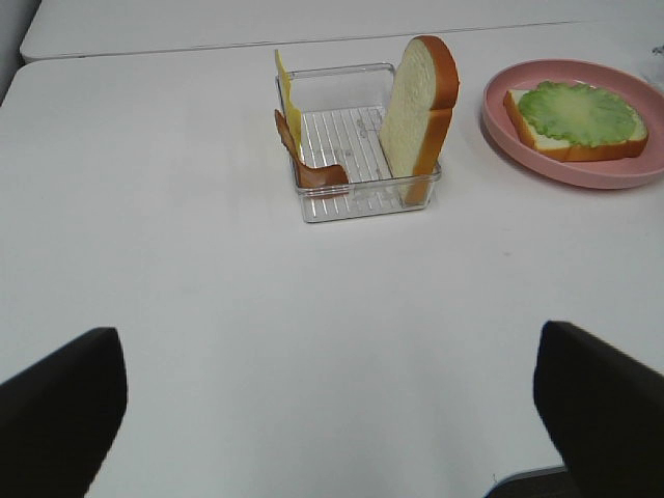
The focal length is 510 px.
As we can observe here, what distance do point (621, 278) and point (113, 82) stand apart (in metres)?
0.588

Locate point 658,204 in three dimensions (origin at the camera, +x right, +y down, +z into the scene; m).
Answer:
(0.320, -0.021, 0.504)

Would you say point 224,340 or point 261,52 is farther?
point 261,52

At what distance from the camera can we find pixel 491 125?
55.3cm

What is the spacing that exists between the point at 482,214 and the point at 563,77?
0.817 feet

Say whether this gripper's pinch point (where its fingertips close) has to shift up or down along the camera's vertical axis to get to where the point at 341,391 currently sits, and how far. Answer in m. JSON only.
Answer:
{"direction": "down", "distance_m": 0.088}

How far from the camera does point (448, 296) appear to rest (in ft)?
1.404

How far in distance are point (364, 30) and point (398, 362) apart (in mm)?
505

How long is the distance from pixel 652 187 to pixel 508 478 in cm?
34.4

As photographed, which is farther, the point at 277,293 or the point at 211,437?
the point at 277,293

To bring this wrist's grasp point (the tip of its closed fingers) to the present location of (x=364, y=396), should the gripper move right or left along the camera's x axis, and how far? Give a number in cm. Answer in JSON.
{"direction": "right", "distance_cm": 2.5}

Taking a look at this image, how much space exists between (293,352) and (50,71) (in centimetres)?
49.6

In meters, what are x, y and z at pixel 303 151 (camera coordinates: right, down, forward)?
(-0.029, -0.080, 0.550)

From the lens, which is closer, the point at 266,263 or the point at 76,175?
the point at 266,263

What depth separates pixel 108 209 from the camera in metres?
0.488

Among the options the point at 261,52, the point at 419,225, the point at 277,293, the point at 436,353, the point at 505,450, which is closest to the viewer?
the point at 505,450

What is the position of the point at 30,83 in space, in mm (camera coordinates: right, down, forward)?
(-361, -172, 623)

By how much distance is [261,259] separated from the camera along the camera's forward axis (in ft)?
1.479

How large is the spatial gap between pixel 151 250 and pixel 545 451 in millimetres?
346

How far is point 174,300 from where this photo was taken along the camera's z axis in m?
0.422

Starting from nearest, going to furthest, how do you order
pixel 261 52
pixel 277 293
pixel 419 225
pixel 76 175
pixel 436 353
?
1. pixel 436 353
2. pixel 277 293
3. pixel 419 225
4. pixel 76 175
5. pixel 261 52

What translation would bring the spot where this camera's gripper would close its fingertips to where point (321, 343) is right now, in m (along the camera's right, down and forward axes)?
(-0.007, 0.059, 0.276)

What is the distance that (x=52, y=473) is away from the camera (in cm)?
9.1

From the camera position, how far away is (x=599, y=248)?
465mm

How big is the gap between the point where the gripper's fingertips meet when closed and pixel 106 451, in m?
0.052

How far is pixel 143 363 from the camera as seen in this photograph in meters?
0.385

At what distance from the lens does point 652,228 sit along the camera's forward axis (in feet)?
1.580
